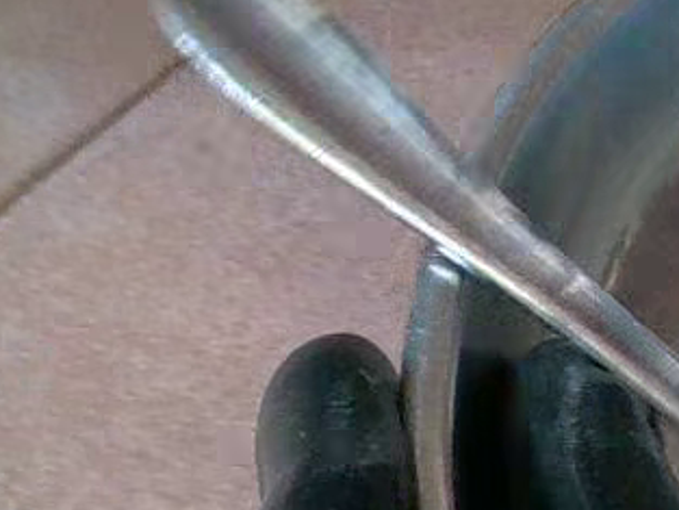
| farther target (pixel (x=63, y=185), pixel (x=90, y=485)) | pixel (x=63, y=185) |
| d(pixel (x=636, y=257), pixel (x=90, y=485)) | 8.6 cm |
| camera-to-pixel (x=402, y=456) distance | 7.7 cm |
| distance from camera to pixel (x=636, y=257) | 13.2 cm |
| pixel (x=248, y=339) camera depth | 12.9 cm |
| pixel (x=37, y=185) distance from viewpoint | 14.5 cm |
